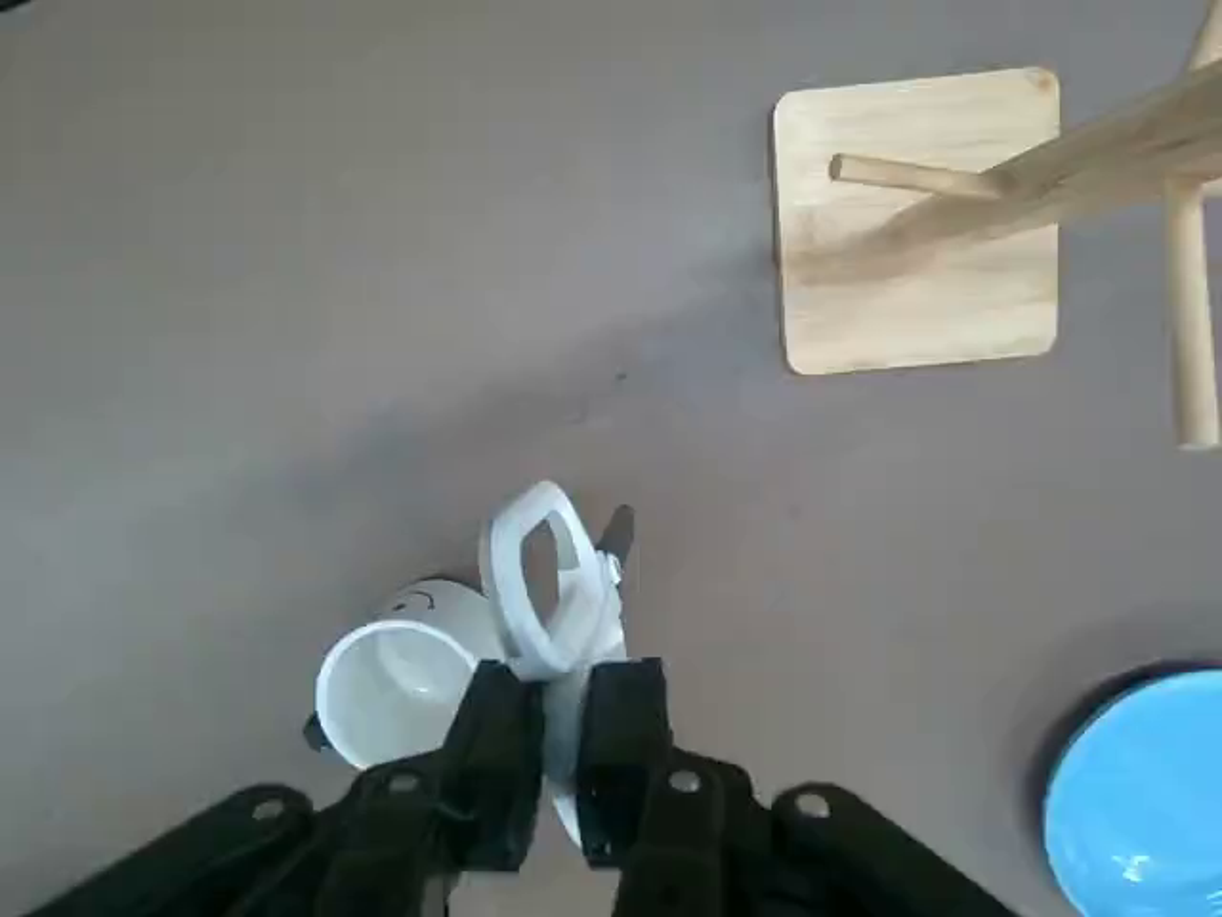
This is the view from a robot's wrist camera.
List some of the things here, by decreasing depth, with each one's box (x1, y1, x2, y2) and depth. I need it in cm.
- blue plate: [1044, 671, 1222, 917]; 48.0 cm
- wooden mug rack: [773, 0, 1222, 449]; 38.2 cm

